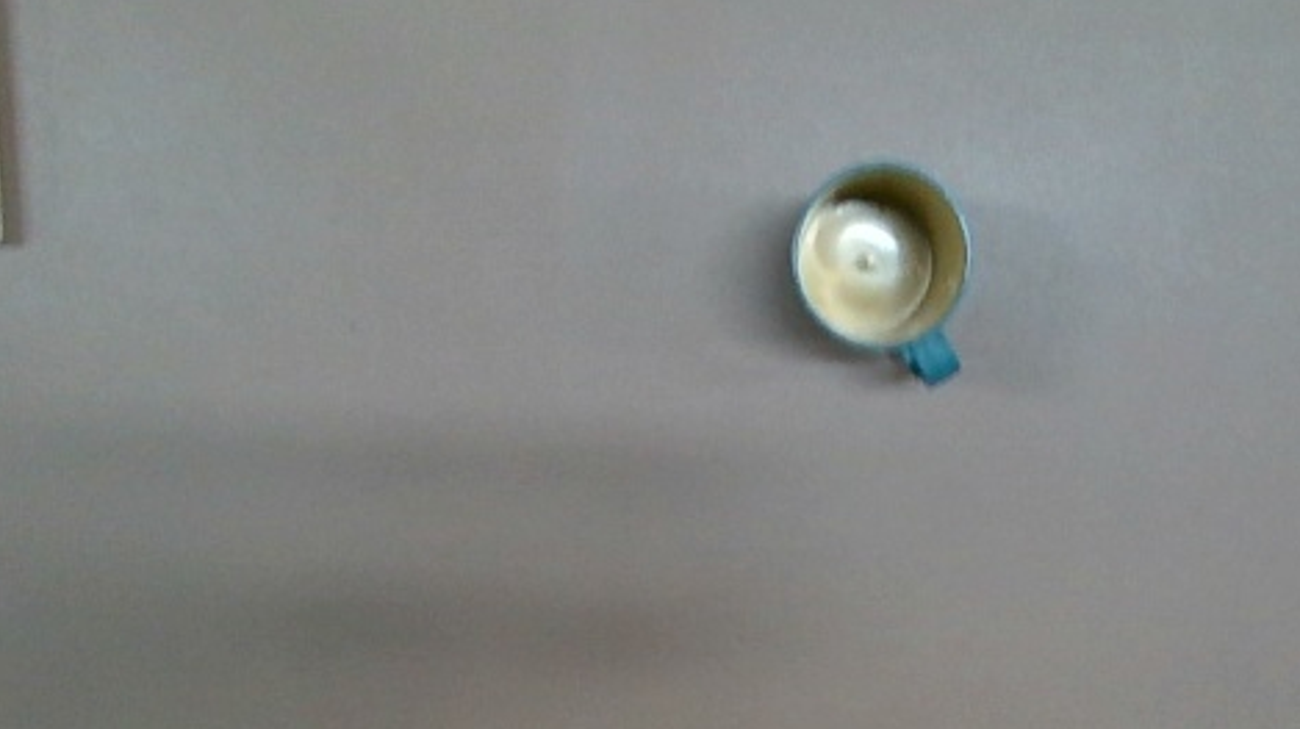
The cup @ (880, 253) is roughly 87 mm across.
